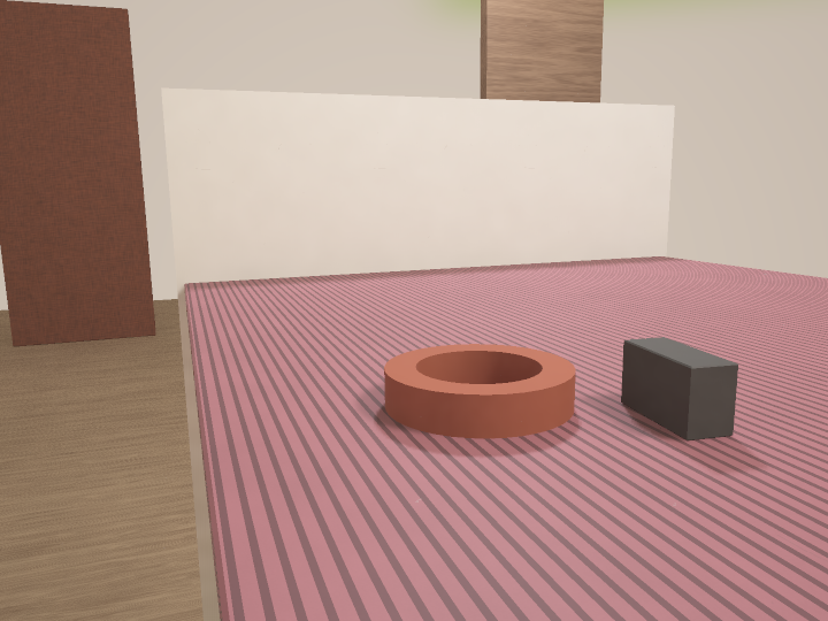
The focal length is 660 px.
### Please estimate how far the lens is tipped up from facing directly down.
80°.

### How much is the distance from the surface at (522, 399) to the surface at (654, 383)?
3 inches.

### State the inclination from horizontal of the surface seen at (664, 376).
90°.

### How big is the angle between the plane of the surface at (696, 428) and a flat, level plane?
90°.

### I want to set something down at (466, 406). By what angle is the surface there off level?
90°.

